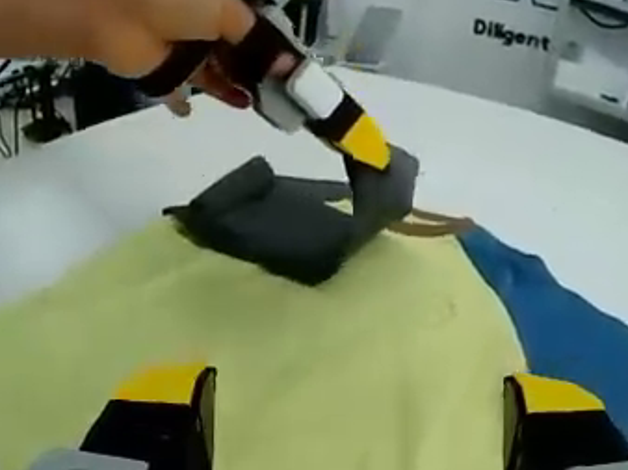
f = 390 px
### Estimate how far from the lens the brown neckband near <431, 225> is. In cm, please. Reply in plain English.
It's 37.7 cm away.

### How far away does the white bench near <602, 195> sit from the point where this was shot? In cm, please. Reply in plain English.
Roughly 47.7 cm.

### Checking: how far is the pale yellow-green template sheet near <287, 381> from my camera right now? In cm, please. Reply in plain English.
I'd estimate 23.0 cm.

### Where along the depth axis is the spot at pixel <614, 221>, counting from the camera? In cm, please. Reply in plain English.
The spot at pixel <614, 221> sits about 41.5 cm away.

